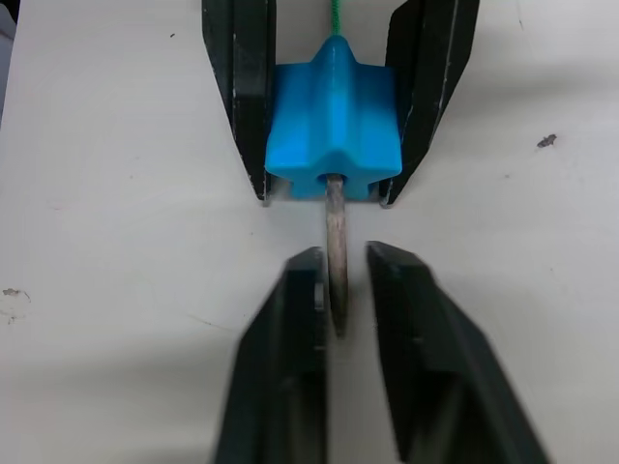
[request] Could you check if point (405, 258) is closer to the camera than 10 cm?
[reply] yes
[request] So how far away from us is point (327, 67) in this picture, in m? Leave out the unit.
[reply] 0.09
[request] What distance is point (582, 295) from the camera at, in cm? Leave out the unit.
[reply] 10
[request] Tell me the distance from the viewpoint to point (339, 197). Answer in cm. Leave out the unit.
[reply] 10
